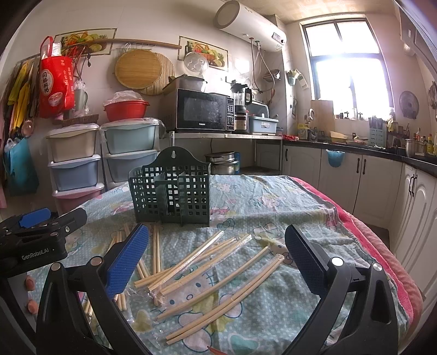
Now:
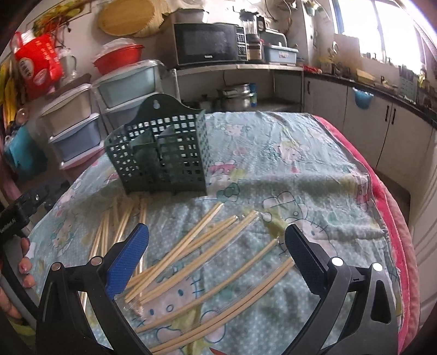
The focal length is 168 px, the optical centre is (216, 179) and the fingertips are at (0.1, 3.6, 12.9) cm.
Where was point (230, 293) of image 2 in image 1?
[240, 281]
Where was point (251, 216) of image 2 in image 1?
[246, 237]
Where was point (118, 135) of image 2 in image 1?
[138, 172]
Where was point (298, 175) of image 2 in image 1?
[278, 212]
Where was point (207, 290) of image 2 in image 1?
[220, 280]
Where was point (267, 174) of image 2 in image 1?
[254, 213]
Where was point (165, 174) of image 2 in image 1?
[175, 209]
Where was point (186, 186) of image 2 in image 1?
[192, 219]
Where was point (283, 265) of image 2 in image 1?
[276, 260]
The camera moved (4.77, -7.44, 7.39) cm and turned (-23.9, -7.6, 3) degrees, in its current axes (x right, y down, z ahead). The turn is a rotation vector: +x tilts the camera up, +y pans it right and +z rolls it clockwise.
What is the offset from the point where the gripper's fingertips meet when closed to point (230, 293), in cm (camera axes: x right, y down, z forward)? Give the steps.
In image 1: (240, 281)
Lens distortion: large, but it has little effect on this depth
With the camera's turn undone = (240, 281) rotated by (23.9, 7.6, -3) degrees = (262, 200)
Shift in y = 200 - 293 = -93 px
Pixels from centre = 200 - 179 = 21 px
Depth = (focal length · move down - pixels from centre · move ahead) / shift = (168 · (-7.44) - 21 · 7.39) / (-93) = (-1249.92 - 155.19) / (-93) = -1405.11 / (-93) = 15.1 cm
Right of the camera ≈ 1.5 cm
Down from the camera ≈ 12.3 cm
Offset = (right, down, depth) - fingertips = (1.5, 12.3, 15.1) - (0.1, 3.6, 12.9) = (1.4, 8.7, 2.2) cm
Between the fingers? no
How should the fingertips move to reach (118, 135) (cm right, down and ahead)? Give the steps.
In image 1: (138, 172)
Lens distortion: too large to triangulate
Estimated depth ≈ 27.5 cm
Right of the camera ≈ -18.9 cm
Down from the camera ≈ -8.5 cm
Offset = (right, down, depth) - fingertips = (-18.9, -8.5, 27.5) - (0.1, 3.6, 12.9) = (-19.0, -12.1, 14.6) cm
Between the fingers? no
